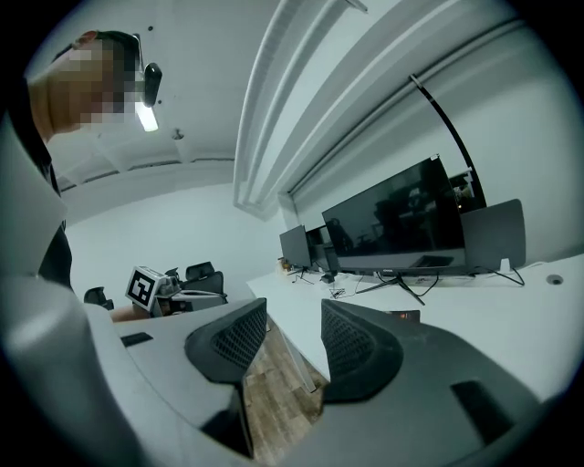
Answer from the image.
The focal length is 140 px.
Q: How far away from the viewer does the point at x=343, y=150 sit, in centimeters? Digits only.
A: 103.4
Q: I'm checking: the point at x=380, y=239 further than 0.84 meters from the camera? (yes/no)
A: No
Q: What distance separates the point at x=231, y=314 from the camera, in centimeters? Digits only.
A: 6.8
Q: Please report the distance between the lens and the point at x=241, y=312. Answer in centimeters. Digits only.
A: 7.3
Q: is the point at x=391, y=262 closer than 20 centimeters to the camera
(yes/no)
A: No
